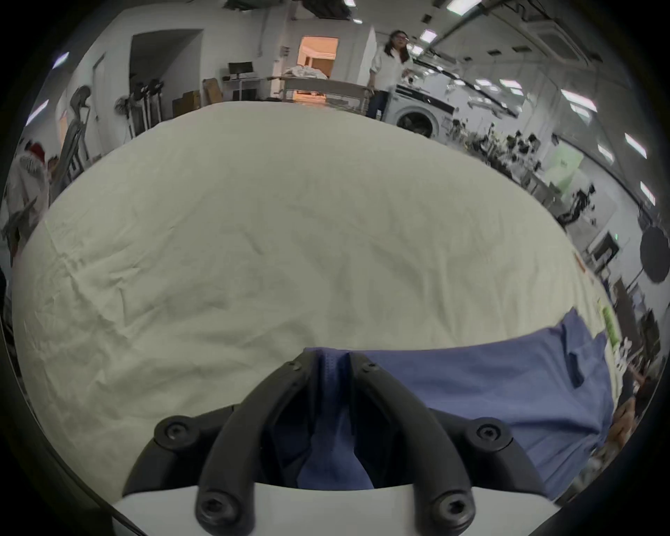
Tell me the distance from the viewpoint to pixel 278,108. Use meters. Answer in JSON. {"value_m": 0.541}
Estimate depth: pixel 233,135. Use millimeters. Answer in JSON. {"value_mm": 301}
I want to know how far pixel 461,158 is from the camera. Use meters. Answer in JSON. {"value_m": 0.574}
